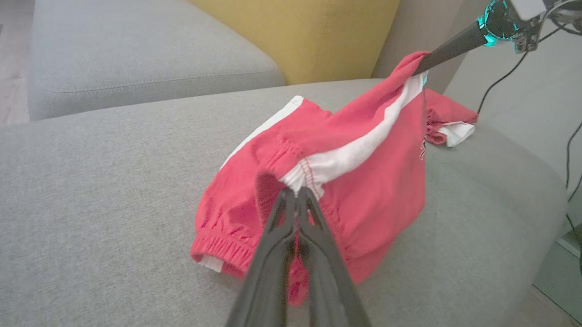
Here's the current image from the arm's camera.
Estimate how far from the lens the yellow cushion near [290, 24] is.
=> Approximately 68.1 centimetres.
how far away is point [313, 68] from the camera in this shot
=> Approximately 69.1 centimetres.
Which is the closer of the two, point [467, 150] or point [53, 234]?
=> Point [53, 234].
